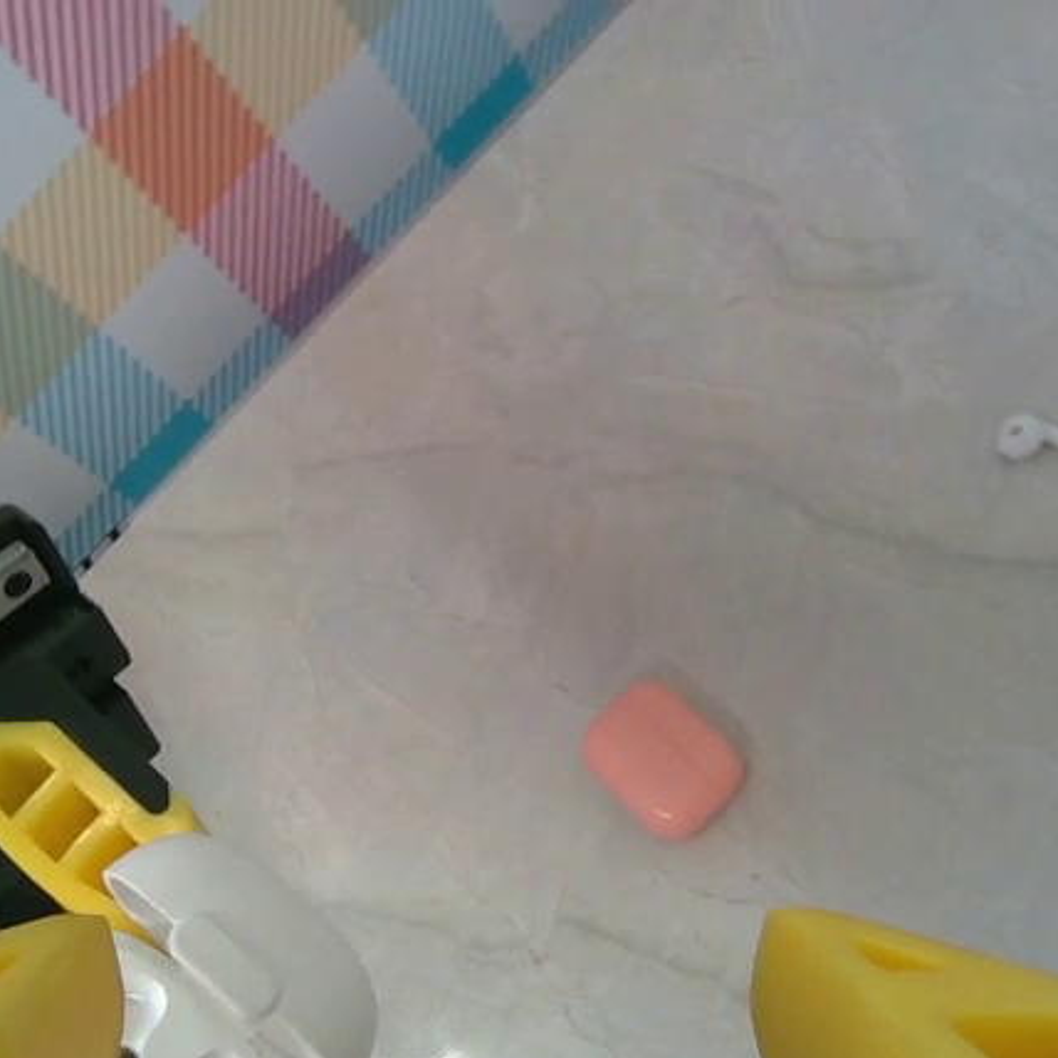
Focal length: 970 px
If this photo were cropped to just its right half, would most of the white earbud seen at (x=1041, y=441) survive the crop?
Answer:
yes
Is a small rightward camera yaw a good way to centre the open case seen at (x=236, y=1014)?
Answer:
no
